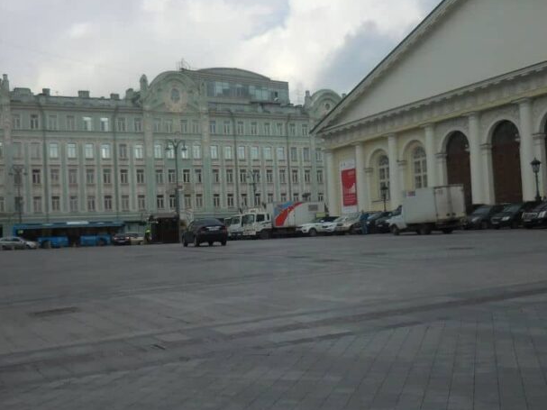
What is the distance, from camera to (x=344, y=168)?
67919 millimetres

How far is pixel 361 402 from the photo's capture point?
5559mm

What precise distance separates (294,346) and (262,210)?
52.9 meters

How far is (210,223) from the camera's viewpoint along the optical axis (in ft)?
132

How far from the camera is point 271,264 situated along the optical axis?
67.5 feet

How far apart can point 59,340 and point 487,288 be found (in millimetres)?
7346

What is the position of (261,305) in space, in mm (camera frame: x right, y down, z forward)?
(-194, 1671, 11343)

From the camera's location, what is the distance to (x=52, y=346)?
860 cm

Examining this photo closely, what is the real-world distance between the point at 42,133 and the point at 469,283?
237 ft

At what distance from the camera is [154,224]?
66789 mm

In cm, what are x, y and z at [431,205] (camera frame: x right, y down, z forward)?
(954, 1, 4154)

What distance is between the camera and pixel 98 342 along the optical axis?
8.68 metres

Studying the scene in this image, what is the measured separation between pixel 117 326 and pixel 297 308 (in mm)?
2809

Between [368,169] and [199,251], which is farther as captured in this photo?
[368,169]

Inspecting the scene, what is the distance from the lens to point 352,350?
764cm

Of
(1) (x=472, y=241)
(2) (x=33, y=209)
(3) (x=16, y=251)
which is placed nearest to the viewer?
(1) (x=472, y=241)

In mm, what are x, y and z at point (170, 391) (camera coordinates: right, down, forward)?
(-933, 1694, 6217)

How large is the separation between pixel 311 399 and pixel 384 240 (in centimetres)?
3033

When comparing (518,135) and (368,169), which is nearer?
(518,135)

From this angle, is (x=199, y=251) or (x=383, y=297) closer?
(x=383, y=297)

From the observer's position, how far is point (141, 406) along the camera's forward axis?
5.75 metres

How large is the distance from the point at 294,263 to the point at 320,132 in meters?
50.4

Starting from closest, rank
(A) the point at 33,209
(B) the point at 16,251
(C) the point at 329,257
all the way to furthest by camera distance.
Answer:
1. (C) the point at 329,257
2. (B) the point at 16,251
3. (A) the point at 33,209
